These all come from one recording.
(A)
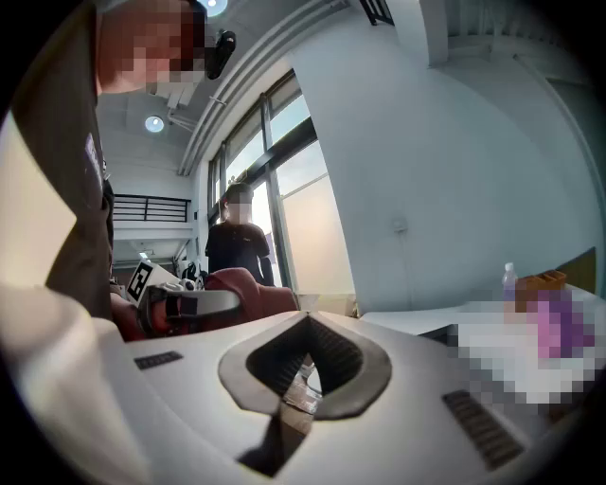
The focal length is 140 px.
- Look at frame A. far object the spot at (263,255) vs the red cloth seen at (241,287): the spot at (263,255)
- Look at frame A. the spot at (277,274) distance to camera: 1.76 metres
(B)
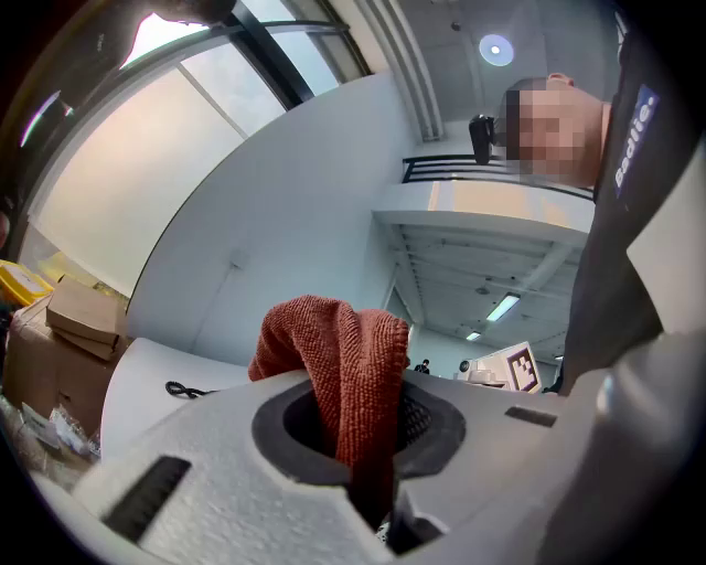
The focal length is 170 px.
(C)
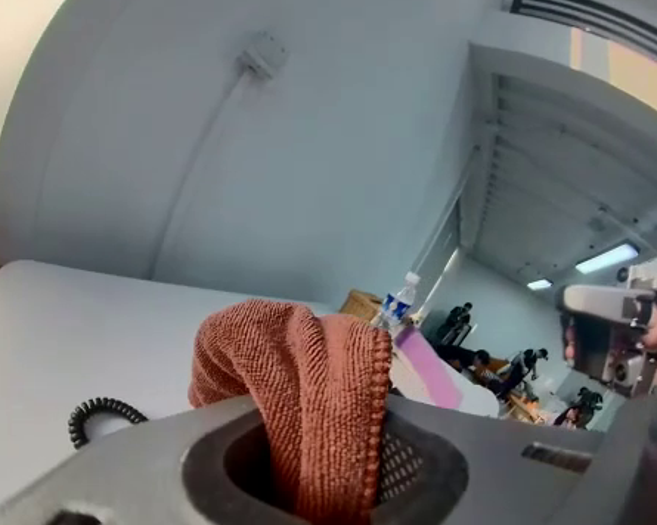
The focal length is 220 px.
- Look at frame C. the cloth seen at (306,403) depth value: 0.08 metres
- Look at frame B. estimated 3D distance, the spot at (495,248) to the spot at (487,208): 0.83 metres
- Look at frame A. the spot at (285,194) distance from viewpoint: 1.75 metres
